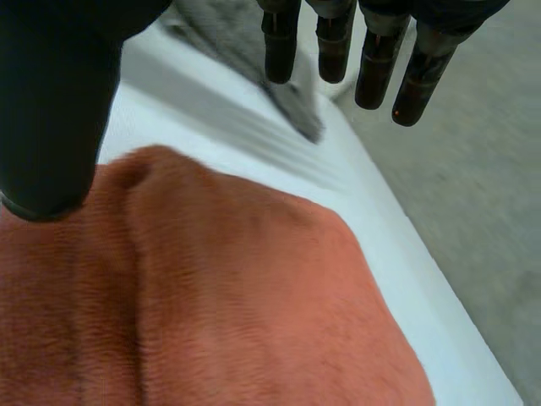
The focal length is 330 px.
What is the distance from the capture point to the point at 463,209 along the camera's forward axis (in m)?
0.630

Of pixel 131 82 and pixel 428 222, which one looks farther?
pixel 428 222

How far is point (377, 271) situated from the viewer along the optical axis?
40.8 centimetres

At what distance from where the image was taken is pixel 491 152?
0.617 meters

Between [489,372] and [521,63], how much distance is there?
0.544 m

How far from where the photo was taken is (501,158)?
604 millimetres

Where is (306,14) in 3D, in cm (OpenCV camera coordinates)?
(8.1, -38.8, 69.3)

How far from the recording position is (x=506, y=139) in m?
0.604

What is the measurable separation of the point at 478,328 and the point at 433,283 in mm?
131

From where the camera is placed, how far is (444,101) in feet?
2.298

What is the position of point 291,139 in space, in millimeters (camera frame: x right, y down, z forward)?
(33, -85, 473)

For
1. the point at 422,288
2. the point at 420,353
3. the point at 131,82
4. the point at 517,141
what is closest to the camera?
the point at 131,82

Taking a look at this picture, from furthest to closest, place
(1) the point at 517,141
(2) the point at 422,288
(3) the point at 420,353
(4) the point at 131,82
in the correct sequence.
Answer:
(1) the point at 517,141 → (2) the point at 422,288 → (3) the point at 420,353 → (4) the point at 131,82

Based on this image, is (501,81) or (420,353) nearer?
(420,353)

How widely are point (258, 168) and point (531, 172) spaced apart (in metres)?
0.511

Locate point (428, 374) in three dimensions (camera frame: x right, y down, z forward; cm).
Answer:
(16.6, 18.0, 34.2)

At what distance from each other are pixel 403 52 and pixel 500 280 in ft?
1.789

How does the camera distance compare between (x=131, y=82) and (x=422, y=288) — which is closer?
(x=131, y=82)

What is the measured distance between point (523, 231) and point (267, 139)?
47.5 cm

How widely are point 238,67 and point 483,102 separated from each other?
1.623 feet

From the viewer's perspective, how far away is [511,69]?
623 mm

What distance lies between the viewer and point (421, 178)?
70.0 cm

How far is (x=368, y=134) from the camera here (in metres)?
0.814
